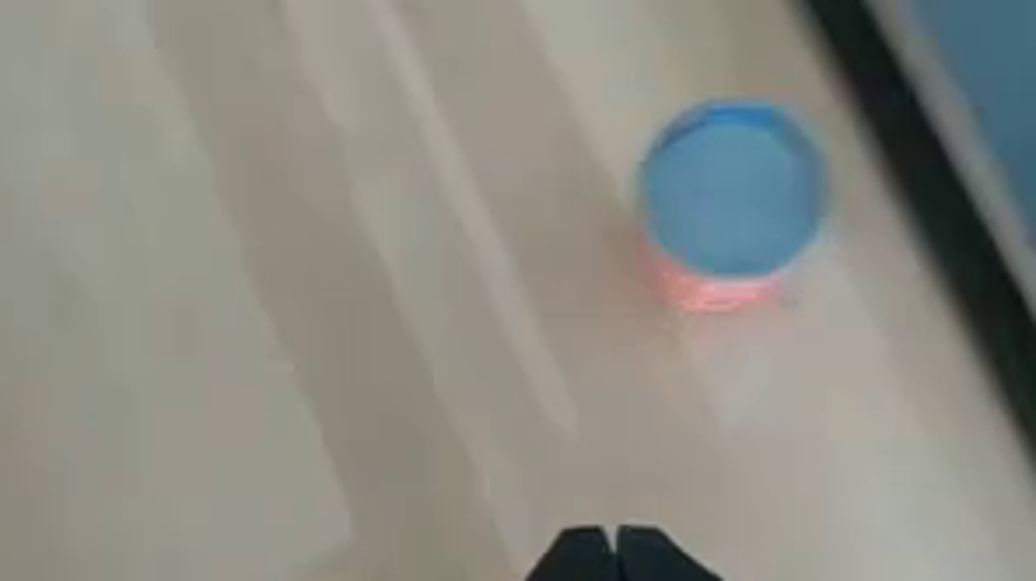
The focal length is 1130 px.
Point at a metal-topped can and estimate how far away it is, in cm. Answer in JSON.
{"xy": [736, 166], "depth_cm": 38.3}
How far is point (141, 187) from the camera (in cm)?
45.4
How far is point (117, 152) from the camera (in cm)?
45.7
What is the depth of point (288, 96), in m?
0.46
